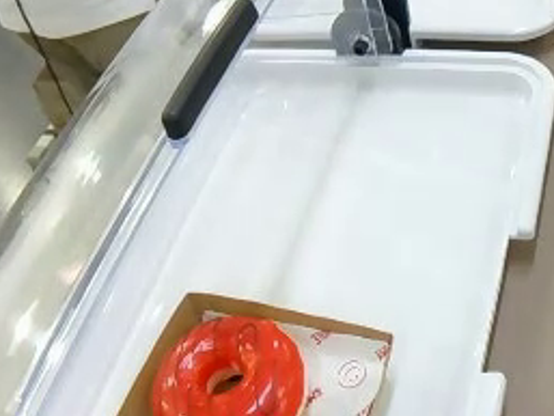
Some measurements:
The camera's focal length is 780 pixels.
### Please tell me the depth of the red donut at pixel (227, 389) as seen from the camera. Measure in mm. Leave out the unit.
447

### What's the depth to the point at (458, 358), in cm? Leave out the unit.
44.4

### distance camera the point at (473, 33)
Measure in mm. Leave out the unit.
612

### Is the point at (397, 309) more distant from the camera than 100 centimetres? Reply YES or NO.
NO

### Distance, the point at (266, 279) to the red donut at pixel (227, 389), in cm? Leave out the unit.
10.0

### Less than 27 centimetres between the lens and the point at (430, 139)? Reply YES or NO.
NO

